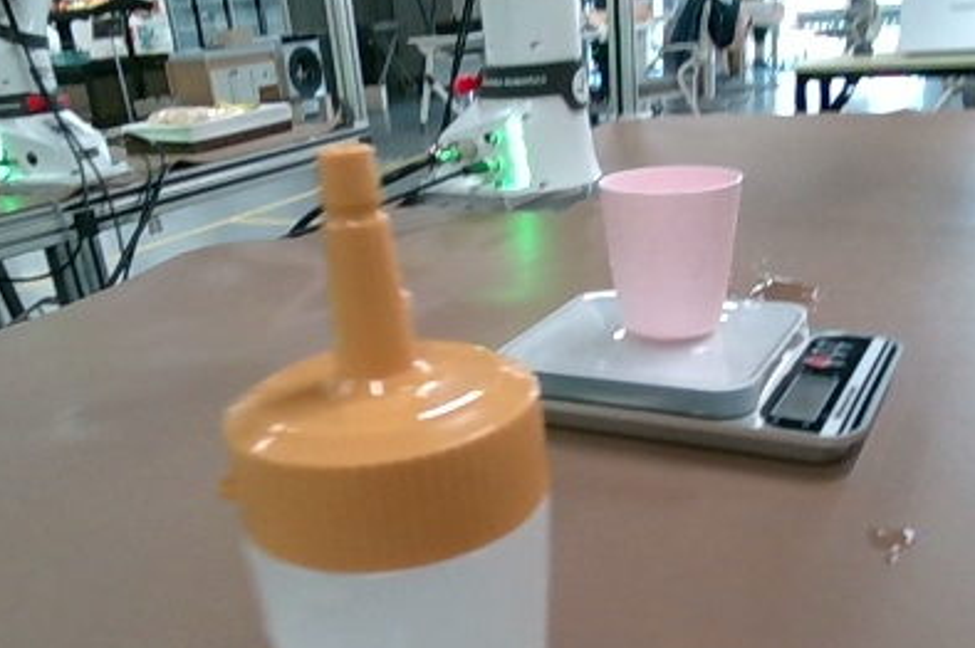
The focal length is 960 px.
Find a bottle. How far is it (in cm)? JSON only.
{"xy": [387, 481], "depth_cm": 13.4}
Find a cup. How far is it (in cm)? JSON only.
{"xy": [666, 213], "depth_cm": 47.8}
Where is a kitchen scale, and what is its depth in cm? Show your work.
Pixel: (770, 387)
Opposite edges: (512, 341), (884, 395)
Span in pixels = √((884 − 512)² + (395 − 341)²) = 376 px
Physical span ≈ 20.0 cm
Distance = focal length × physical span / span in pixels = 960 × 20.0 / 376 = 51.1 cm
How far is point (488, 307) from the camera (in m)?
0.731
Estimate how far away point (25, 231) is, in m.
1.464
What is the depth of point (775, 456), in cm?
46.0
